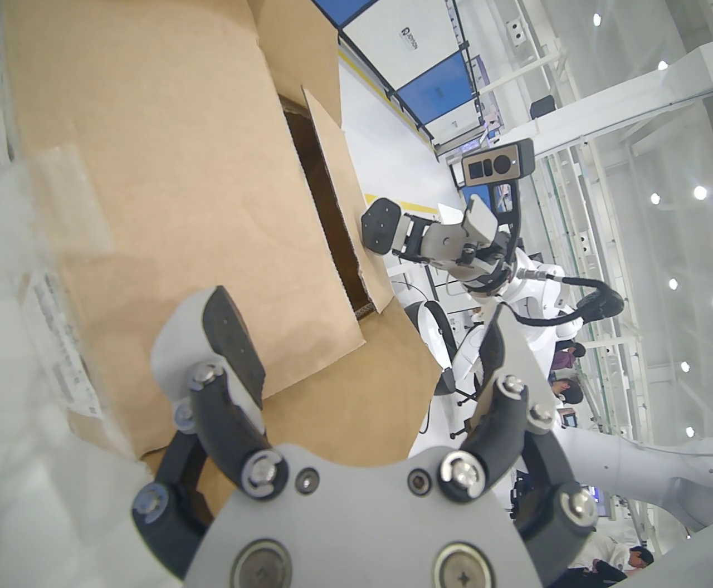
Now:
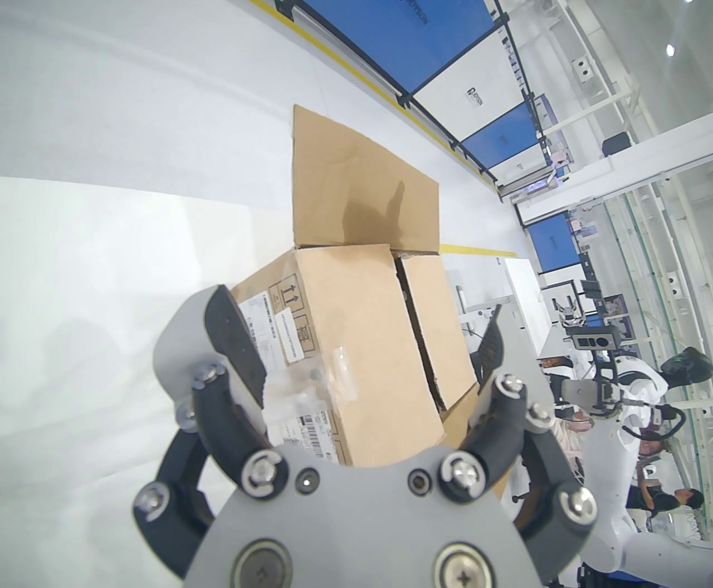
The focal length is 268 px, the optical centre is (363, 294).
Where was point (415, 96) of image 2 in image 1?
[346, 29]
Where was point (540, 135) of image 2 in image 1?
[474, 91]
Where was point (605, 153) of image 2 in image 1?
[532, 117]
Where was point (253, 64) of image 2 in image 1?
out of view
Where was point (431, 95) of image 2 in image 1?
[364, 31]
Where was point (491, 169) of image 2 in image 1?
[427, 125]
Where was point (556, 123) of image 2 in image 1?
[488, 83]
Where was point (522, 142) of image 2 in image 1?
[456, 97]
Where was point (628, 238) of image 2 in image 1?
[548, 201]
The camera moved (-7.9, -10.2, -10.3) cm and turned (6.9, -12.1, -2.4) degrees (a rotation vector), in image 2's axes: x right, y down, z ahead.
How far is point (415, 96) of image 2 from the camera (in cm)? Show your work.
Match in image 1: (346, 29)
Lens distortion: too large to triangulate
Depth ≈ 275.2 cm
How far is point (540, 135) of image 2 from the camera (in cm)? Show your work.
Match in image 1: (474, 91)
Lens distortion: too large to triangulate
Depth ≈ 383.4 cm
